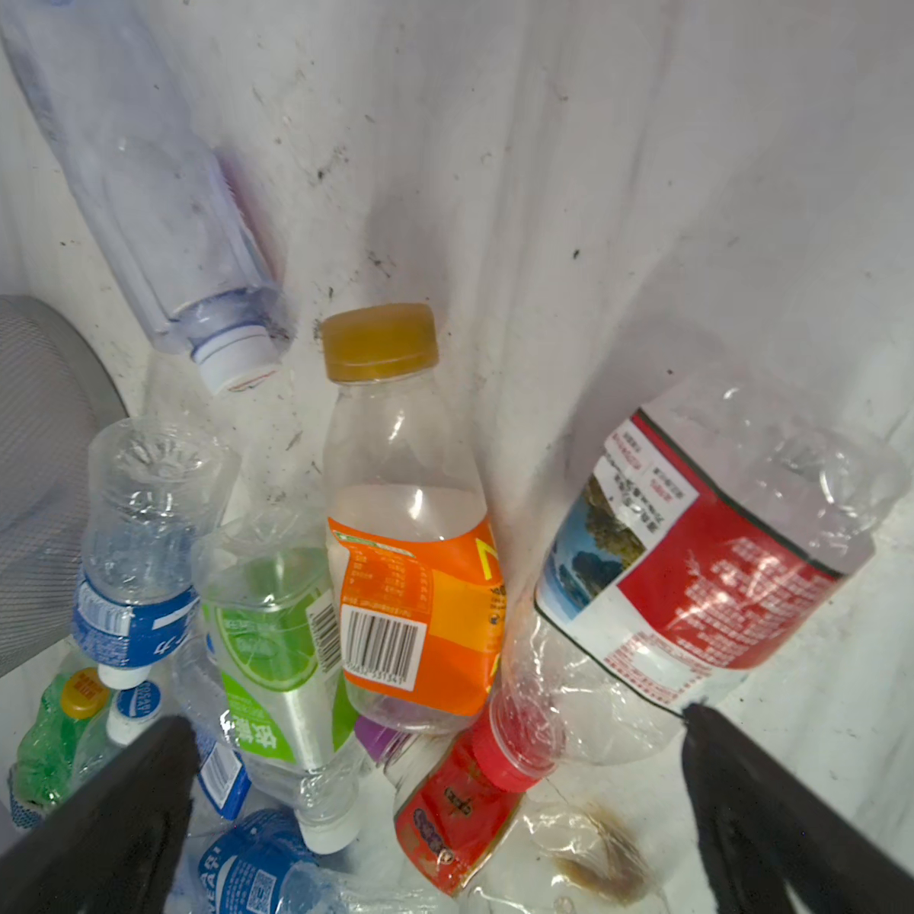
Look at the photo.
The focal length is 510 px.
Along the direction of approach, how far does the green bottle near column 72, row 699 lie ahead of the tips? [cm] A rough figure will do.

I'd say 19 centimeters.

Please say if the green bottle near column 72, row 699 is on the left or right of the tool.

Left, that's it.

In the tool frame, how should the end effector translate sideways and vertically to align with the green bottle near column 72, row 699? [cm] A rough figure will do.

Shift 26 centimeters left and 23 centimeters down.

